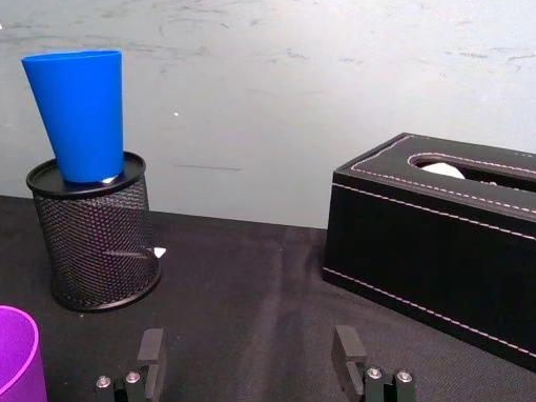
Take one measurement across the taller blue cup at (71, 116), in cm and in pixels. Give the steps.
Physical span ~ 5.1 cm
Opposite edges: (42, 117), (122, 116)
Span in pixels = sqrt((122 - 42)**2 + (117 - 116)**2) = 80 px
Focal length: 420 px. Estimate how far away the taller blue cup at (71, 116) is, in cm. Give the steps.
Depth = focal length * physical span / span in pixels = 420 * 5.1 / 80 = 26.8 cm
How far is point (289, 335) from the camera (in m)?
0.282
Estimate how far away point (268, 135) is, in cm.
66.6
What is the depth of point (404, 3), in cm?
53.1
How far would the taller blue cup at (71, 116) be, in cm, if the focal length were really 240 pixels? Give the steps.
Depth = focal length * physical span / span in pixels = 240 * 5.1 / 80 = 15.3 cm
